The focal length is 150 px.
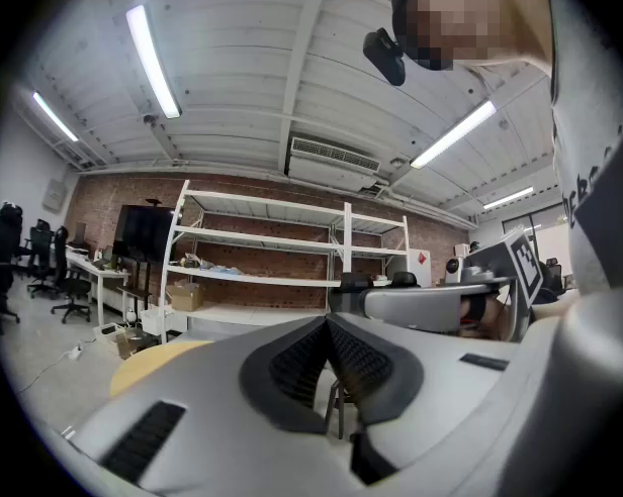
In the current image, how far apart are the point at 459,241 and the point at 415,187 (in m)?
2.654

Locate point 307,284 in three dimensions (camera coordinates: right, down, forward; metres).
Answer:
(-0.037, 0.372, 1.554)

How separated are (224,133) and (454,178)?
3734mm

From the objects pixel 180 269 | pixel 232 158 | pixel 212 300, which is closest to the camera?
pixel 180 269

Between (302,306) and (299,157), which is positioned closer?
(299,157)

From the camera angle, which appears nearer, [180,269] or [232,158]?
[180,269]

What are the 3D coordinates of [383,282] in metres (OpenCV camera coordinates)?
(0.915, 0.437, 1.806)

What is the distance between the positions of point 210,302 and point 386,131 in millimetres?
2947

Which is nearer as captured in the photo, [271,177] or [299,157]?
[299,157]

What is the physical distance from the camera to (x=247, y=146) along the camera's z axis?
5.992 ft

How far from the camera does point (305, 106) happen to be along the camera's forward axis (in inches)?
49.29

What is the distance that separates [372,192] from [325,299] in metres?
1.971

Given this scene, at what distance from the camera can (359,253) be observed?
7.178ft

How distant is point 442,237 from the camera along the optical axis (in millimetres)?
3102

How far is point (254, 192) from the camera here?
2.111 meters

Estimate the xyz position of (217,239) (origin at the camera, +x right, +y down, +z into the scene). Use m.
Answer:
(-1.143, -0.099, 1.708)

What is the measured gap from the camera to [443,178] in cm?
202.0

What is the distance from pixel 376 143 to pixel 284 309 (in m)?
2.334

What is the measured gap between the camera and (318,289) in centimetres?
211.9

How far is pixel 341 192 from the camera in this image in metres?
2.353

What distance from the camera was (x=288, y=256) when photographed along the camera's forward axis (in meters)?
2.087

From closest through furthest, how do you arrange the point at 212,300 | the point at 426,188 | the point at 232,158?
the point at 212,300, the point at 232,158, the point at 426,188

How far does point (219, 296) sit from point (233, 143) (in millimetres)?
2073
